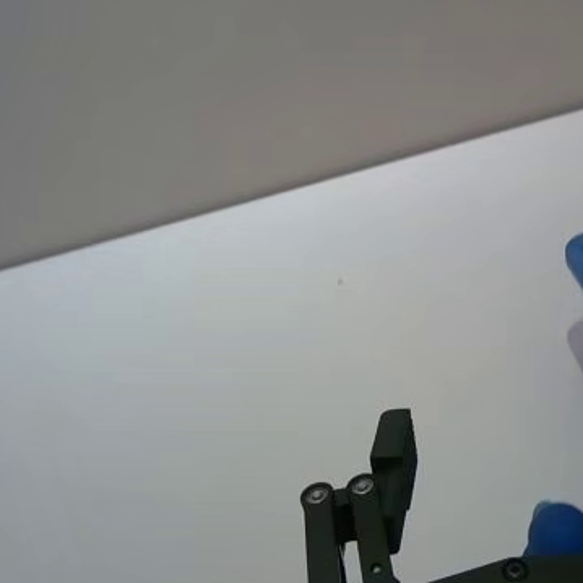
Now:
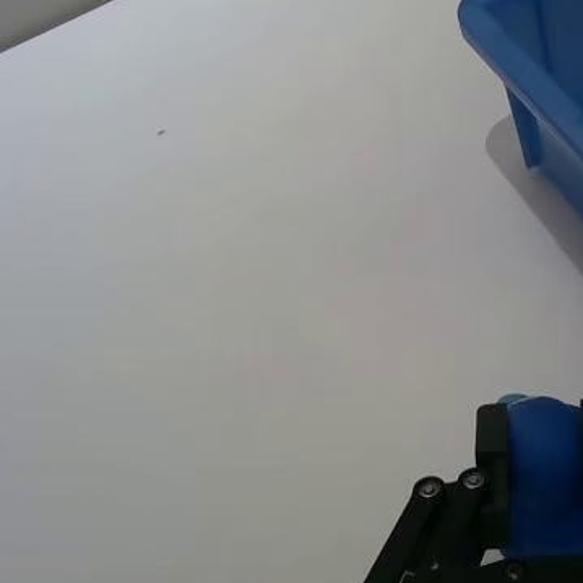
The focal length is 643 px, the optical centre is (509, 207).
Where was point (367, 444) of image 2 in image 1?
[451, 526]
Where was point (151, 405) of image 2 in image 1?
[309, 468]
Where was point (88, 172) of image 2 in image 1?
[289, 299]
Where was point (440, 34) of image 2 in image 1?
[548, 249]
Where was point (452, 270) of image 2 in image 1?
[529, 418]
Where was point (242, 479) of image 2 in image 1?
hidden
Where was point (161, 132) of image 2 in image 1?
[342, 281]
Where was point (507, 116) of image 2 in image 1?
out of view
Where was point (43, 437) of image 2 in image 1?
[234, 473]
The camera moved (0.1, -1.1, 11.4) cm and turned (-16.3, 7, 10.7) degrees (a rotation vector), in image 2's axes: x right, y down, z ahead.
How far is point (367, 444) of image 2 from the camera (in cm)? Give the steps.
Match in image 1: (451, 526)
Lens distortion: small
Corrected for the turn = (451, 526) rotated by (16.3, -7, -10.7) degrees = (419, 336)
Disparity in y = 336 − 444 = -108 px
Pixels from centre = 336 − 207 = 129 px
Depth = (focal length × move down − pixels from centre × move ahead) / disparity = (643 × (-1.1) − 129 × 11.4) / (-108) = (-707.3 − 1470.6) / (-108) = -2177.9 / (-108) = 20.2 cm
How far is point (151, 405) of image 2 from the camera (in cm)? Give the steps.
Match in image 1: (309, 468)
Lens distortion: small
Corrected for the turn = (309, 468) rotated by (16.3, -7, -10.7) degrees = (273, 317)
Disparity in x = 273 − 151 = 122 px
Pixels from centre = 273 − 509 = -236 px
Depth = (focal length × move right − pixels from centre × move ahead) / disparity = (643 × 0.1 − (-236) × 11.4) / 122 = (64.3 − (-2690.4)) / 122 = 2754.7 / 122 = 22.6 cm
